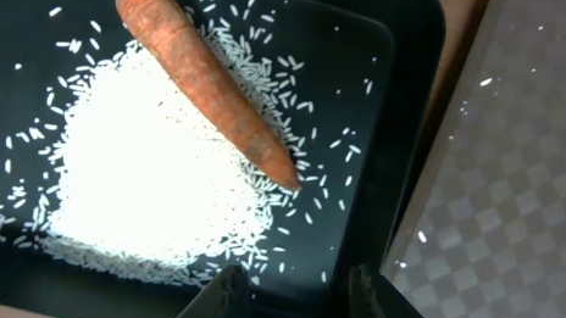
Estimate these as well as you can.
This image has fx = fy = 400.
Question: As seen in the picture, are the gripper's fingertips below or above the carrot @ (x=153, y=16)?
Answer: below

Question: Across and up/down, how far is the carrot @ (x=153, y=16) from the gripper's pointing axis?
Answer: left by 6.2 cm; up by 4.6 cm

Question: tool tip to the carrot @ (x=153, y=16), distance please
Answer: 13.5 cm

